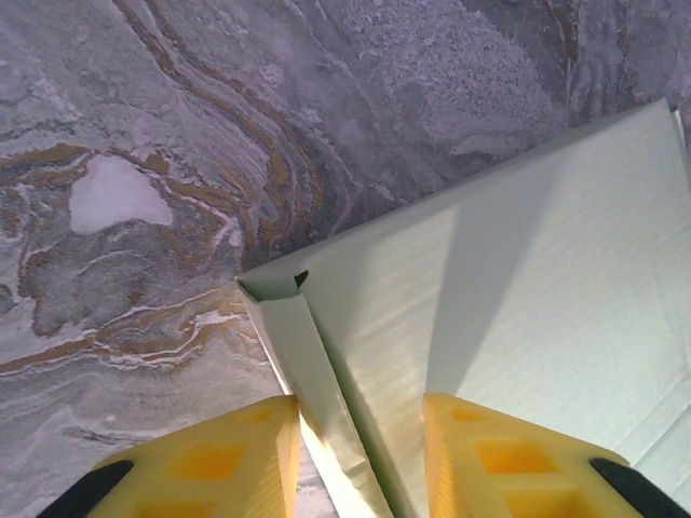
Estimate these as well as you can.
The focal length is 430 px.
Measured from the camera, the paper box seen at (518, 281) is 0.11 m away.
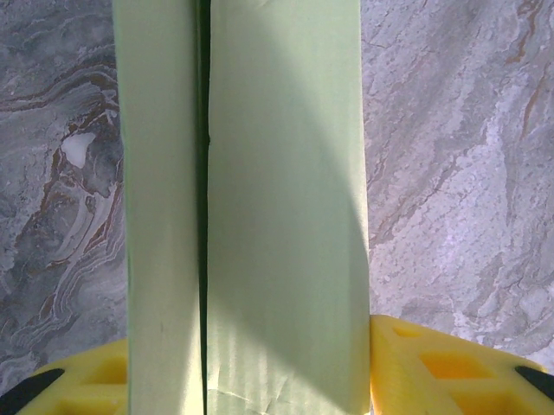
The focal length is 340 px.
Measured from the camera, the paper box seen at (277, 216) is 0.08 m away.
